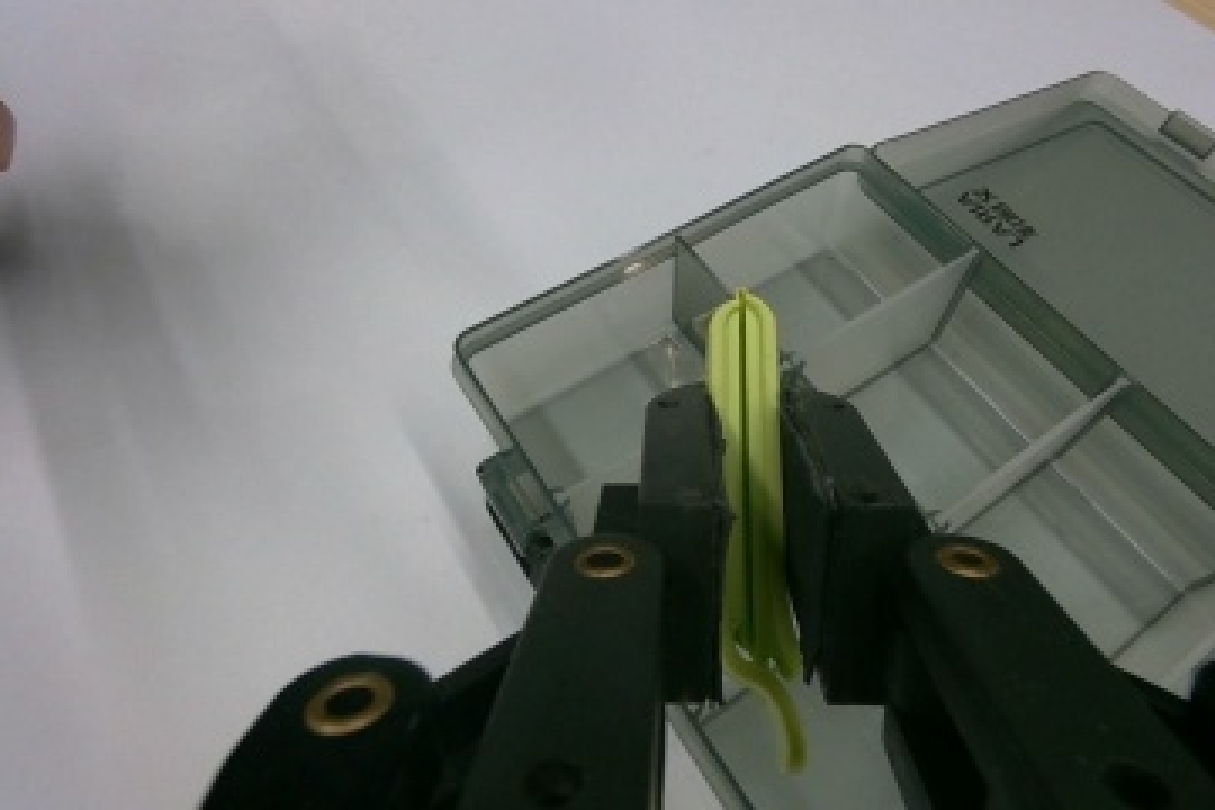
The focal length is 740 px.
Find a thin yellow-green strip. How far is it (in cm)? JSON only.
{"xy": [750, 491], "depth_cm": 8.8}
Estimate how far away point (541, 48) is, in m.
0.293
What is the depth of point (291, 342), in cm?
21.9
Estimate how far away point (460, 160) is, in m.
0.260
